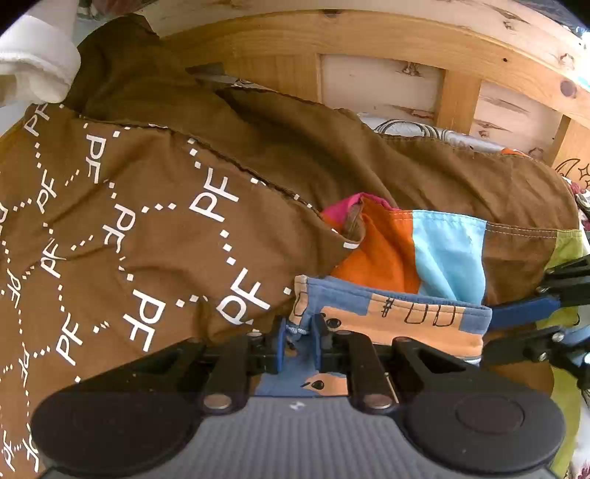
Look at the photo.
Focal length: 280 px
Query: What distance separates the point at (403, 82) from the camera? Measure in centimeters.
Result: 26.8 cm or so.
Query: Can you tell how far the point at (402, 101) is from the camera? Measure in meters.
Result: Around 0.289 m.
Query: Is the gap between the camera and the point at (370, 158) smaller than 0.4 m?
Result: yep
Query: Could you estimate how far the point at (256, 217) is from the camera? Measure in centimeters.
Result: 16.6 cm, roughly.
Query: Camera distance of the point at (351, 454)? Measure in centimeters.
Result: It's 4.5 cm away.
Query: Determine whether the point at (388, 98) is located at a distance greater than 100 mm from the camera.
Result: yep
